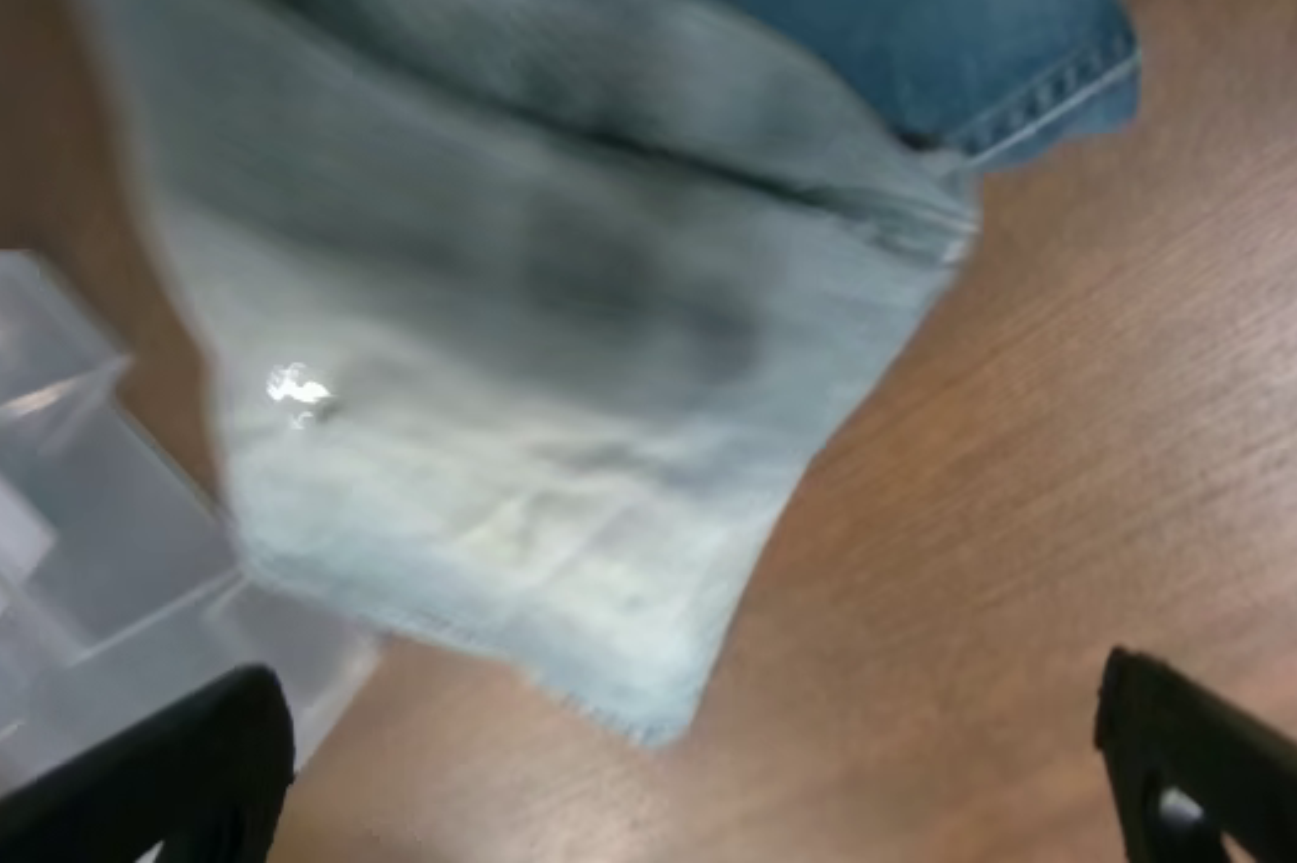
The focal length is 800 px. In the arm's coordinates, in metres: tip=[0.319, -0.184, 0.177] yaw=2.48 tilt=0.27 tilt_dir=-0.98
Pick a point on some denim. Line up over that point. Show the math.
Denim: pixel (990, 60)
Going straight down, the gripper lands at: (807, 339)
Error right in the image ~ 0.045 m
Error up in the image ~ 0.083 m
Image right, in the arm's axes = (cos(yaw), sin(yaw)) = (cos(2.48), sin(2.48)) = (-0.789, 0.614)
Image up, in the arm's axes = (-sin(yaw), cos(yaw)) = (-0.614, -0.789)
Move = error right * image right + error up * image up = 0.045 * (-0.789, 0.614) + 0.083 * (-0.614, -0.789) = (-0.086, -0.038) m
Target = tip + move = (0.319, -0.184) + (-0.086, -0.038) = (0.233, -0.222) m
Length of the move = sqrt((-0.086)**2 + (-0.038)**2) = 0.094 m
Lined up before moving (within 0.02 m)? 0.094 >= 0.02, so no
